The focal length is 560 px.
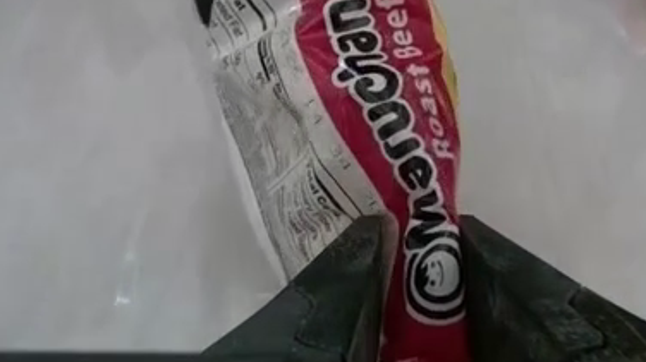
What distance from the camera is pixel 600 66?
248 millimetres

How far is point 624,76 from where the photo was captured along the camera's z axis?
243 mm

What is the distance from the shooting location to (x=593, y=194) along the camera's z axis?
0.204 meters

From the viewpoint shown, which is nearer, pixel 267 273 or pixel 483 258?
pixel 483 258

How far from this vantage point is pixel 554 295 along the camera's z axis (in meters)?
0.070

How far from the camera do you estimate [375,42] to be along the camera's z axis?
10.5cm

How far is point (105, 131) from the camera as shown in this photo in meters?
0.242

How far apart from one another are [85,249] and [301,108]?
0.130 meters

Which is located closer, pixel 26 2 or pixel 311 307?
pixel 311 307

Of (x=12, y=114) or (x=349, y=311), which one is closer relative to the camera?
(x=349, y=311)

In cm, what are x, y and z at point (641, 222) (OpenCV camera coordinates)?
(11.7, 1.5, 19.5)

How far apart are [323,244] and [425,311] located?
0.028m

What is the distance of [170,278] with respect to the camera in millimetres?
196

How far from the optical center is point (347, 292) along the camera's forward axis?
0.243 feet

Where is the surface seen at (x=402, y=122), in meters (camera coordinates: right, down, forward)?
(0.015, -0.011, 0.100)

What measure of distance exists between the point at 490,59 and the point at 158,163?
15.6 centimetres

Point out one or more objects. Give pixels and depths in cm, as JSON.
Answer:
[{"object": "round logo", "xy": [428, 289], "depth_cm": 9.3}]

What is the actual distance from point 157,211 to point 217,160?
3.1 centimetres
